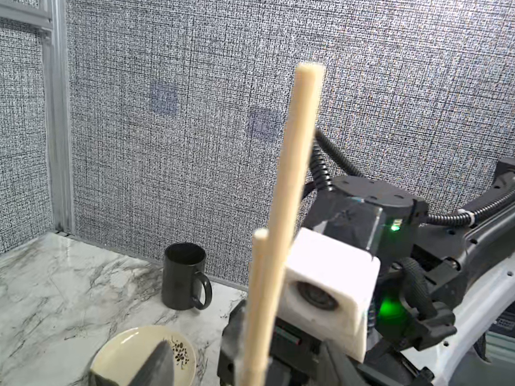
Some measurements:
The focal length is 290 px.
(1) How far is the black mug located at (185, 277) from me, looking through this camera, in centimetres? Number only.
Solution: 54.2
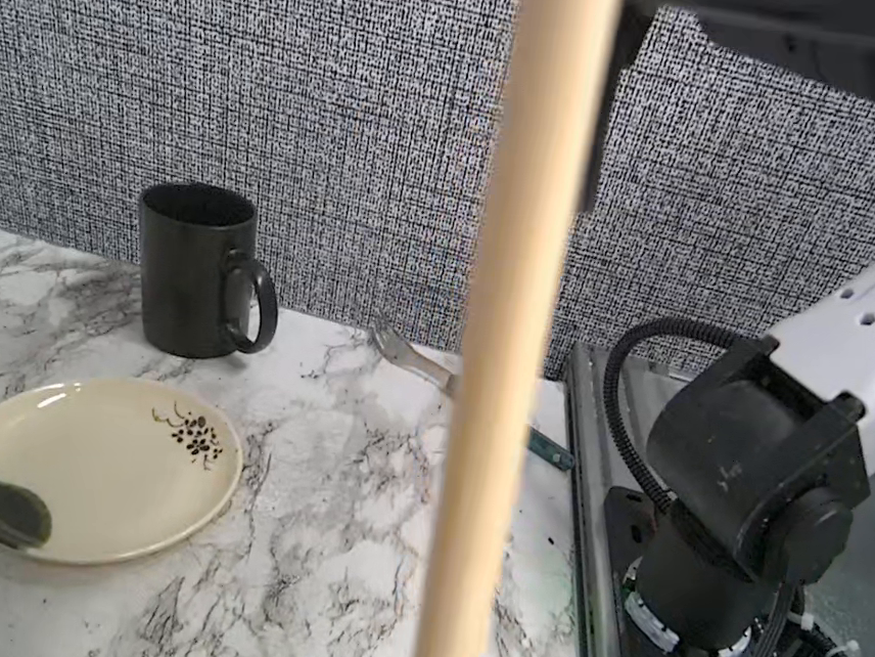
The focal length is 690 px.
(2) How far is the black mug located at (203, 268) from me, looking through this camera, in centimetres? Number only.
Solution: 46.6
